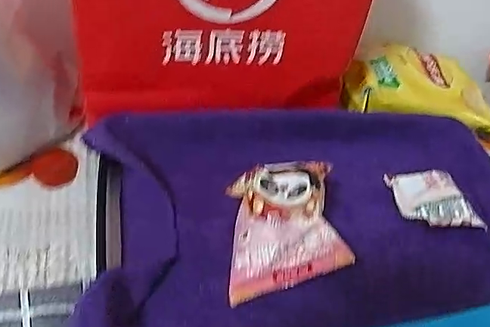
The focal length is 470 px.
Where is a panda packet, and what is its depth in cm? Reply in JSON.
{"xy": [283, 231], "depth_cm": 29.6}
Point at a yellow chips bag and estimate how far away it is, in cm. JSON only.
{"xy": [411, 79], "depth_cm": 44.4}
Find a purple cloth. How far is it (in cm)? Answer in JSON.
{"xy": [177, 299], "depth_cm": 28.9}
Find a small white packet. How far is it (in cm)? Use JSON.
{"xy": [434, 200], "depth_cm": 36.4}
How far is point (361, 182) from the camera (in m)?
0.387
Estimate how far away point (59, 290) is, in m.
0.272
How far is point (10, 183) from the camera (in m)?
0.329
